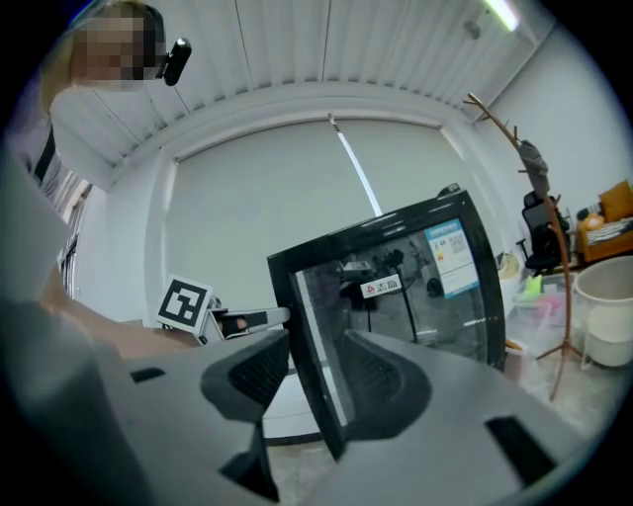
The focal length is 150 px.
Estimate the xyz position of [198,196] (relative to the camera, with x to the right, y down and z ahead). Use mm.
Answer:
(-1030, -510, 1045)

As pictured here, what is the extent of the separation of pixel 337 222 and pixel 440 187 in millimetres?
1223

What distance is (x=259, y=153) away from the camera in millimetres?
1148

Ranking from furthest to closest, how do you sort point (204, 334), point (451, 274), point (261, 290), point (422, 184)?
point (422, 184) → point (261, 290) → point (451, 274) → point (204, 334)

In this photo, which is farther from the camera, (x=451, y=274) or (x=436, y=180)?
(x=436, y=180)

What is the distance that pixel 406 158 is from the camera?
1.24 metres

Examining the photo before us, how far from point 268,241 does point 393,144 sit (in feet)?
5.21

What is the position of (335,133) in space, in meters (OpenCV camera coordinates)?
(0.186, -1.207, 1.242)

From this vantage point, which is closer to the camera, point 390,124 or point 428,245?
point 428,245

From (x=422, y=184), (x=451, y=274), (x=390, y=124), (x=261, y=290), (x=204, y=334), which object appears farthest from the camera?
(x=390, y=124)

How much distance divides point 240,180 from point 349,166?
36.53 inches

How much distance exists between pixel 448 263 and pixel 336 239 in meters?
0.19

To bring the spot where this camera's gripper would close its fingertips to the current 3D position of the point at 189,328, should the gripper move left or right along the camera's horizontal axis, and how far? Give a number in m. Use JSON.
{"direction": "left", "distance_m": 0.143}

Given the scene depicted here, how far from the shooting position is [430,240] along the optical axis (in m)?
0.21

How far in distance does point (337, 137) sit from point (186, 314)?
5.492ft

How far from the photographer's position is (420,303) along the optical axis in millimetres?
184

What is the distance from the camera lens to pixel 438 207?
0.667 ft

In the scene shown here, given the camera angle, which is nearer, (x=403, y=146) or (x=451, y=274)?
(x=451, y=274)

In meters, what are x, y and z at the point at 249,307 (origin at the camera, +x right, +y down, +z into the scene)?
(-0.448, 0.353, 0.913)

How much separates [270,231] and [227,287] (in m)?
0.49

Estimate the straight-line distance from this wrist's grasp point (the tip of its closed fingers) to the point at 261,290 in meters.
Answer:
0.93

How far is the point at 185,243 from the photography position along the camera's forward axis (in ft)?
3.15

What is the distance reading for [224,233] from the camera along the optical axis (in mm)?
993

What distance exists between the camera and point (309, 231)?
1.03m

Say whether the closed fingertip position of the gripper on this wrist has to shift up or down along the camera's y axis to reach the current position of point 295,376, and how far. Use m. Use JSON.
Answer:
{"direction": "down", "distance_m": 0.797}

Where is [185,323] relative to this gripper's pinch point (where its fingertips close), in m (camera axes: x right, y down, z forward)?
(-0.149, 0.028, 0.026)

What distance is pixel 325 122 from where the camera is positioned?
1.28m
